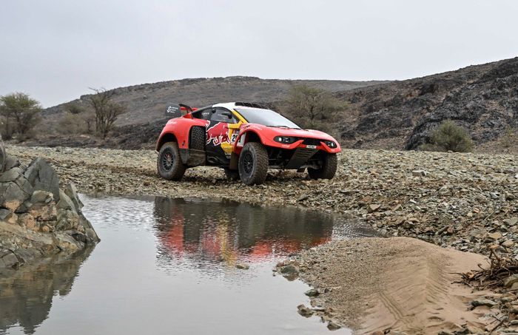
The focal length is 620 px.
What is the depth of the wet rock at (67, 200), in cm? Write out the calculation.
Opposite edges: (59, 189), (75, 211)
True span ~ 33.6 cm
Span in pixels = sqrt((75 - 59)**2 + (211 - 189)**2) = 27 px
Depth = focal length * true span / span in pixels = 620 * 33.6 / 27 = 771.6 cm
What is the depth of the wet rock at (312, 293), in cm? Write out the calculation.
Opposite edges: (304, 293), (320, 292)
True span ~ 14.0 cm
Span in pixels = sqrt((320 - 304)**2 + (293 - 292)**2) = 16 px
Depth = focal length * true span / span in pixels = 620 * 14.0 / 16 = 542.5 cm
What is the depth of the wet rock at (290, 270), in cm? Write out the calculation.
Opposite edges: (280, 271), (298, 270)
True span ~ 17.9 cm
Span in pixels = sqrt((298 - 280)**2 + (271 - 270)**2) = 18 px
Depth = focal length * true span / span in pixels = 620 * 17.9 / 18 = 616.6 cm
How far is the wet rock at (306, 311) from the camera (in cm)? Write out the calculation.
Opposite edges: (296, 306), (312, 315)
True span ~ 14.2 cm
Span in pixels = sqrt((312 - 296)**2 + (315 - 306)**2) = 18 px
Depth = focal length * true span / span in pixels = 620 * 14.2 / 18 = 489.1 cm
